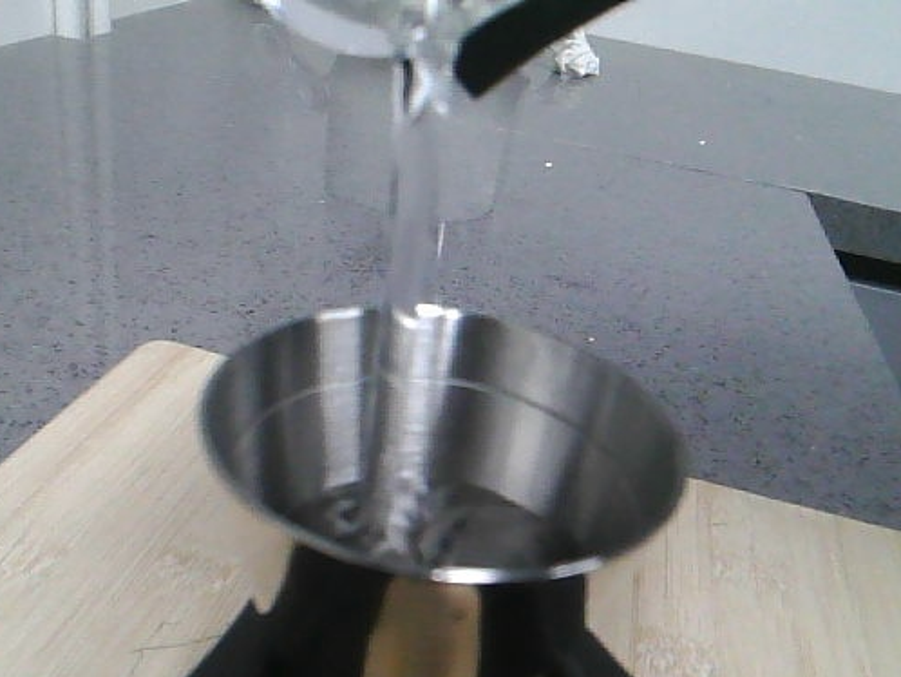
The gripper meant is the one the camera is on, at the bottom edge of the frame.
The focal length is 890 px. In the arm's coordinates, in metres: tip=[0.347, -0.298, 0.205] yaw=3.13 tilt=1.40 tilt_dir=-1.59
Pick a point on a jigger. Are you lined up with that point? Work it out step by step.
Jigger: pixel (451, 462)
Spot straight below the gripper: (406, 651)
Gap right in the picture ≈ 0.002 m
Gap up in the picture ≈ 0.011 m
Picture right, in the arm's axes = (cos(yaw), sin(yaw)) = (cos(3.13), sin(3.13)) = (-1.000, 0.012)
Picture up, in the arm's axes = (-sin(yaw), cos(yaw)) = (-0.012, -1.000)
Move = gap right * picture right + gap up * picture up = 0.002 * (-1.000, 0.012) + 0.011 * (-0.012, -1.000) = (-0.002, -0.011) m
Goal = tip + move = (0.347, -0.298) + (-0.002, -0.011) = (0.345, -0.309) m
Length of the move = sqrt((-0.002)^2 + (-0.011)^2) = 0.011 m
Lined up (within 0.02 m)? 0.011 < 0.02, so yes
